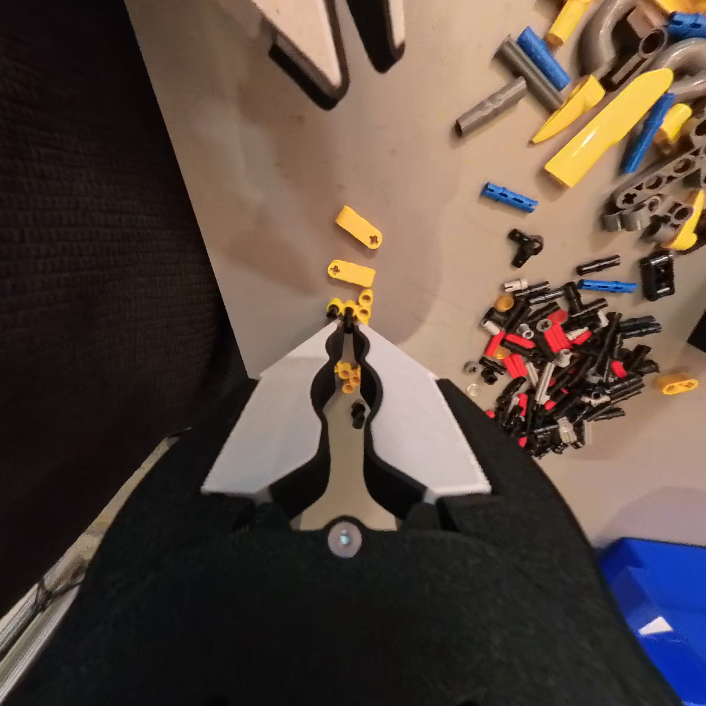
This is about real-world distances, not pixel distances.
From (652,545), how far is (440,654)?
329 mm

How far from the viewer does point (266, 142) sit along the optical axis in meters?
0.130

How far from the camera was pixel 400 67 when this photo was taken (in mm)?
113

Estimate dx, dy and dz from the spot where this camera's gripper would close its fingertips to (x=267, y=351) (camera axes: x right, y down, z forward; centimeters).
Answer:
(-5.4, 1.4, 3.4)

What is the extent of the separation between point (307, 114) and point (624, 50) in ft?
0.378

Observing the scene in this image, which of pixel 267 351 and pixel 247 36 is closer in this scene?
pixel 247 36

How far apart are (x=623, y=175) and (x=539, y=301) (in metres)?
0.057

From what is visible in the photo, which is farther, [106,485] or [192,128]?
[106,485]

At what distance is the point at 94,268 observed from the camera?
0.133 m

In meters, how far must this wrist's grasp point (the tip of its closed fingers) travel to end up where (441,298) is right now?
0.050

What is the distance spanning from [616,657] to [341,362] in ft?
0.504

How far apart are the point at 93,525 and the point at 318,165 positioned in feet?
8.323

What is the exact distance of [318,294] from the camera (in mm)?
164

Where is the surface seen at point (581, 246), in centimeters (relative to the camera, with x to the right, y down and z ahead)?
(10.7, -5.0, 13.9)

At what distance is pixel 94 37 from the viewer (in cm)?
11.6

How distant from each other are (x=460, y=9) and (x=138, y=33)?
0.398ft

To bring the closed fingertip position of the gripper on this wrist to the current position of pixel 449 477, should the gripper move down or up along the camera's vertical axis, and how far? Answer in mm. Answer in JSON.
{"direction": "down", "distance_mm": 42}

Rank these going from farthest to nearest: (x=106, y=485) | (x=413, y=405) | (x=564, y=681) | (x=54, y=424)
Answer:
(x=106, y=485) > (x=54, y=424) > (x=413, y=405) > (x=564, y=681)

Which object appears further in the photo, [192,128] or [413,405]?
[192,128]

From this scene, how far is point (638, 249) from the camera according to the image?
13.7 cm

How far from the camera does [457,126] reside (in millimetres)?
120

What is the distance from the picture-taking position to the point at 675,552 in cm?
23.7

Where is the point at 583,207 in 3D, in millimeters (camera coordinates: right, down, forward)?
(101, -64, 131)

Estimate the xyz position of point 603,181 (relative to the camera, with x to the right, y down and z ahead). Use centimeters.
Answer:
(10.6, -7.2, 12.5)

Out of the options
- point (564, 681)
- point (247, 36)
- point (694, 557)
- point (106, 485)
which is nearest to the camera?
point (564, 681)

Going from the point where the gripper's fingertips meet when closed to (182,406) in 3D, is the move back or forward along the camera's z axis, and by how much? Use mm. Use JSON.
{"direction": "forward", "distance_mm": 57}

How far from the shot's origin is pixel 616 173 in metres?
0.123
